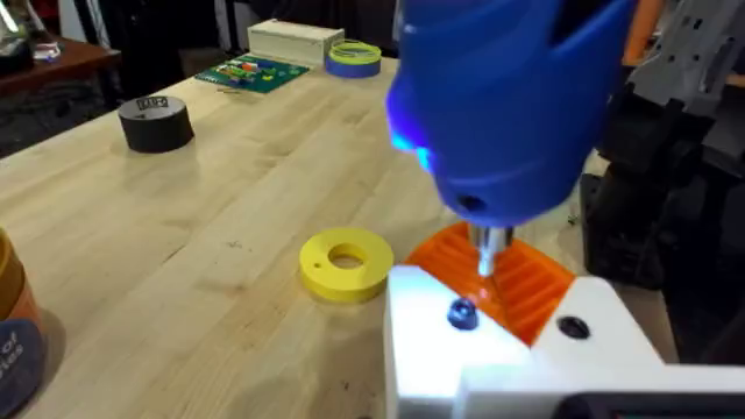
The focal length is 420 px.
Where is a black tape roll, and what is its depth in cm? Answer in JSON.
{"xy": [154, 115], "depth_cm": 56.9}
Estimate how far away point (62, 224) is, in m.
0.44
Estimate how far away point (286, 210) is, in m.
0.48
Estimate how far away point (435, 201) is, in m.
0.51
